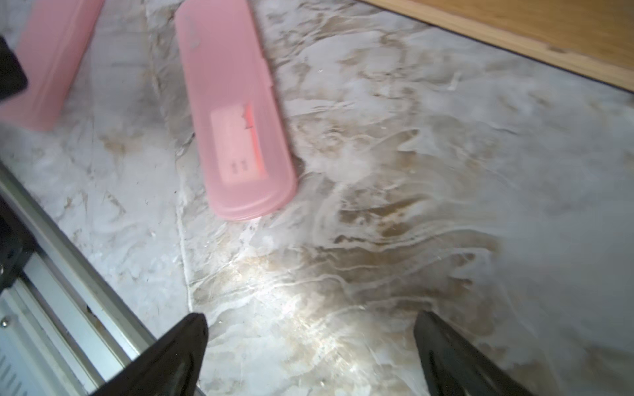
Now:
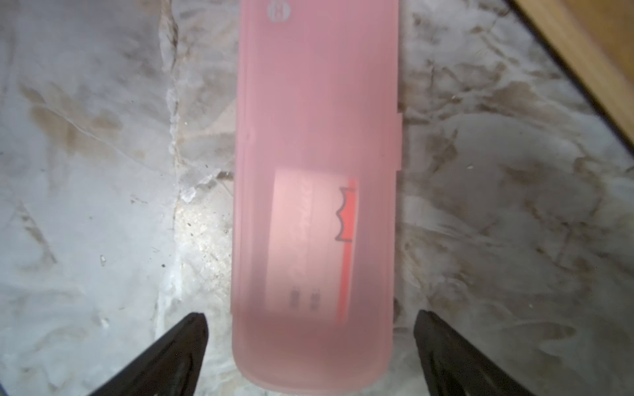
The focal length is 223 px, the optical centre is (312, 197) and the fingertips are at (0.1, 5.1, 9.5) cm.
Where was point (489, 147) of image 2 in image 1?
[327, 55]
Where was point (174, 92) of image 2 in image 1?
[164, 107]
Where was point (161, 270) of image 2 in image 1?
[174, 195]
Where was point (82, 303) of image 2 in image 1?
[141, 227]
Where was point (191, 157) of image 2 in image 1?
[178, 132]
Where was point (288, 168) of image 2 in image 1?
[215, 109]
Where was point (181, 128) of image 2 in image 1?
[170, 121]
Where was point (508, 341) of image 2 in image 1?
[376, 154]
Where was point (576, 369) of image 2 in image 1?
[428, 153]
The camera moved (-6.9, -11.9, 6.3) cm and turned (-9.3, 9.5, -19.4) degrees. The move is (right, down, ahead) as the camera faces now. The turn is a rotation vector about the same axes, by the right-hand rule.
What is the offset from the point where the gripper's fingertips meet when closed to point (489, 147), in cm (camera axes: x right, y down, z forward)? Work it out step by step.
Same point in image 1: (327, 55)
Lens distortion: small
With the camera's turn undone = (327, 55) rotated by (9.3, -9.5, 19.4) degrees = (348, 10)
Disparity in x = 348 - 489 = -141 px
Pixels from centre = 348 - 312 = 36 px
Depth = (focal length * move right - pixels from centre * move ahead) / disparity = (223 * (-6.9) - 36 * 6.3) / (-141) = (-1538.7 - 226.8) / (-141) = -1765.5 / (-141) = 12.5 cm
Right of the camera ≈ 10.0 cm
Down from the camera ≈ -2.7 cm
Offset = (right, down, depth) - fingertips = (10.0, -2.7, 12.5) - (0.1, 5.1, 9.5) = (9.9, -7.8, 3.0) cm
Would the fingertips close on that exact spot? no
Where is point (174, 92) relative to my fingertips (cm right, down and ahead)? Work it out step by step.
Same point in image 1: (164, 107)
Lens distortion: small
With the camera's turn undone = (164, 107) rotated by (9.3, -9.5, 19.4) degrees = (140, -19)
Disparity in y = -19 - 92 = -111 px
Pixels from centre = -19 - 197 = -216 px
Depth = (focal length * move down - pixels from centre * move ahead) / disparity = (223 * (-11.9) - (-216) * 6.3) / (-111) = (-2653.7 - (-1360.8)) / (-111) = -1292.9 / (-111) = 11.6 cm
Right of the camera ≈ -7.2 cm
Down from the camera ≈ -5.1 cm
Offset = (right, down, depth) - fingertips = (-7.2, -5.1, 11.6) - (0.1, 5.1, 9.5) = (-7.3, -10.2, 2.1) cm
Would the fingertips close on that exact spot? no
